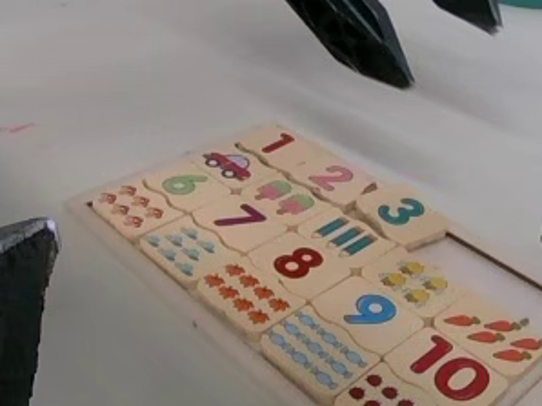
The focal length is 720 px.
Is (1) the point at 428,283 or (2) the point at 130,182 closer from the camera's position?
(1) the point at 428,283

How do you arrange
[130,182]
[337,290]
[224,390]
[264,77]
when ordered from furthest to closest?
[264,77]
[130,182]
[337,290]
[224,390]

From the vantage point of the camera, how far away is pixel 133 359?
243 millimetres

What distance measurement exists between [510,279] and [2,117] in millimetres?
263

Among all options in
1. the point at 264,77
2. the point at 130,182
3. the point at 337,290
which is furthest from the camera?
the point at 264,77

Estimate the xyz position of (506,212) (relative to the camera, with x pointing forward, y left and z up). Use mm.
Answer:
(339, -110, -5)

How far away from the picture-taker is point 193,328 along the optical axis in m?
0.26

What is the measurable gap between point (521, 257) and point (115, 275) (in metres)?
0.17

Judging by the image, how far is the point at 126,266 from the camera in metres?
0.28

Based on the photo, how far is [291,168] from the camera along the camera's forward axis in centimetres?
34.9

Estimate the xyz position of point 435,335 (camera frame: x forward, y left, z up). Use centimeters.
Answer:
(26.2, -5.9, -4.8)

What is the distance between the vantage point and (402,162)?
0.37 meters

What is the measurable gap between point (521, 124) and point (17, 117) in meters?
0.28

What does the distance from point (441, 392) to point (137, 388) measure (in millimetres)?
100

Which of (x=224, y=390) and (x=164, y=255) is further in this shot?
(x=164, y=255)

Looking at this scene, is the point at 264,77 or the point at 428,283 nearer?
the point at 428,283

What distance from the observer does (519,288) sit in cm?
29.2

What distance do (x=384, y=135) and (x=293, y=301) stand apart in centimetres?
14.9

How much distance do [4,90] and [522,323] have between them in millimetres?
297

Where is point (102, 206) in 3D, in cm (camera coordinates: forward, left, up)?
(31.2, 7.4, -0.2)

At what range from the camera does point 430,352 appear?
0.839ft

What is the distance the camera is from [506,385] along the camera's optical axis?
246 millimetres

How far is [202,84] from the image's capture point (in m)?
0.42
